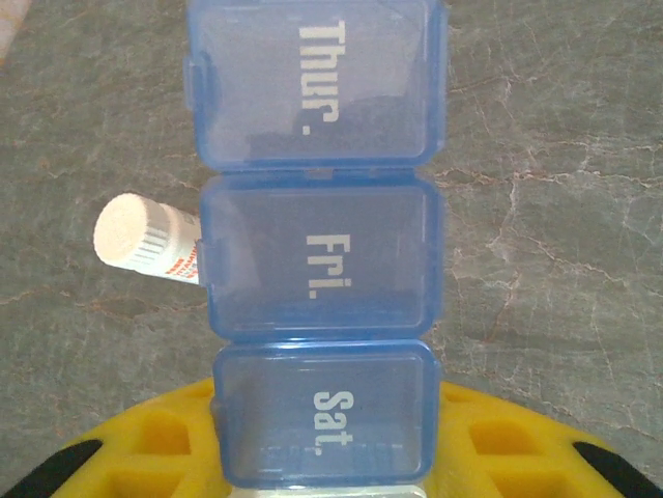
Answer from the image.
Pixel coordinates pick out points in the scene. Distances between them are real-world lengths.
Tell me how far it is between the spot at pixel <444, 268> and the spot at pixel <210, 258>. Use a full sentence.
The real-world distance between the spot at pixel <444, 268> and the spot at pixel <210, 258> is approximately 18.3cm.
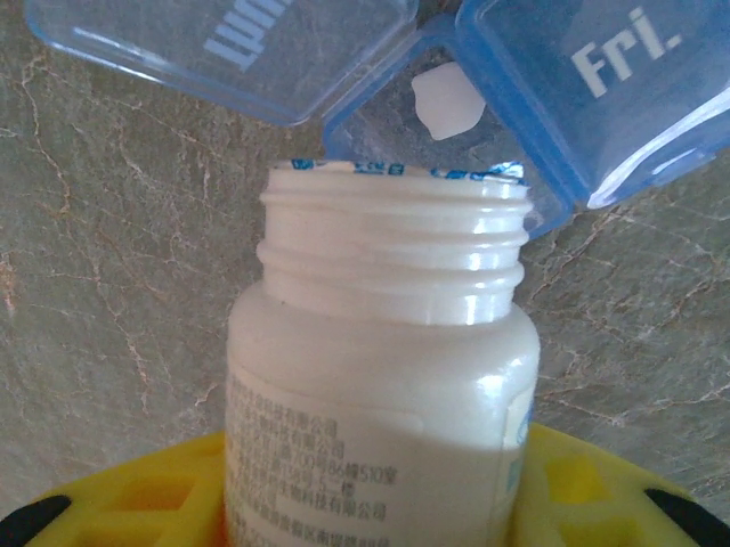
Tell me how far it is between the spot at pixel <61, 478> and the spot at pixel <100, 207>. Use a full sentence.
The real-world distance between the spot at pixel <61, 478> and the spot at pixel <100, 207> is approximately 25.6cm.
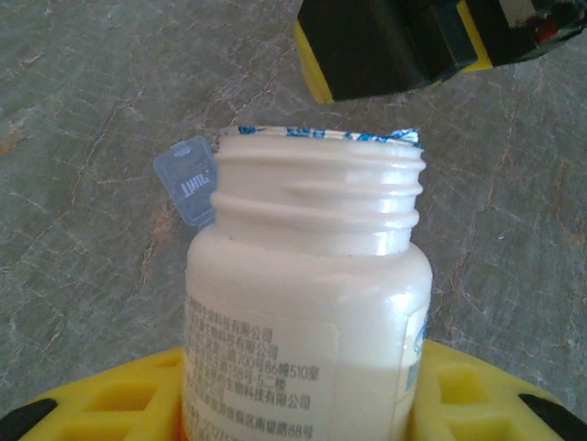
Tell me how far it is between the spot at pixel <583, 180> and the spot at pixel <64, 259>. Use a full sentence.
The real-world distance between the spot at pixel <583, 180> and the spot at pixel <64, 259> is approximately 36.4cm.
